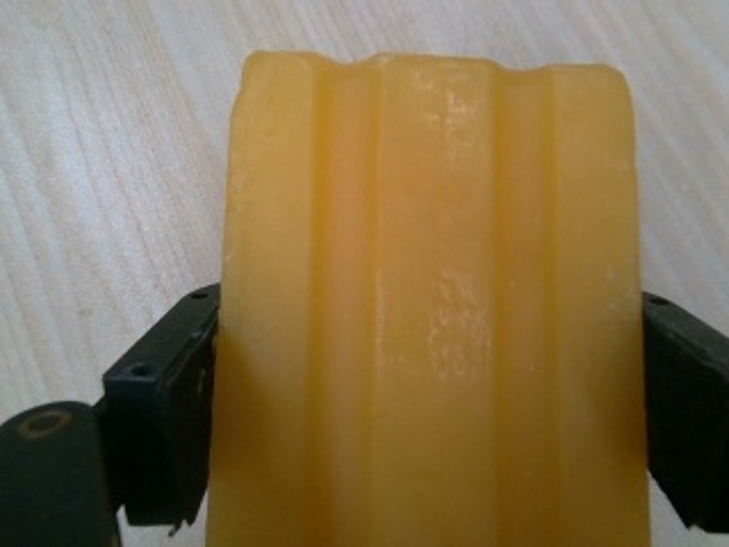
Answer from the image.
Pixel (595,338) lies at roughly 7.8 cm from the camera.
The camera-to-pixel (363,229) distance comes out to 7.9 cm.
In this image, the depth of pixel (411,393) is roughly 7.5 cm.
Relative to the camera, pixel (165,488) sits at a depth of 6.8 cm.
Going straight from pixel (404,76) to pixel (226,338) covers 5.2 cm.
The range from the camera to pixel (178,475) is 6.9 cm.
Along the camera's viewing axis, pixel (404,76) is 8.2 cm out.
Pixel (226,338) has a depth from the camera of 7.9 cm.
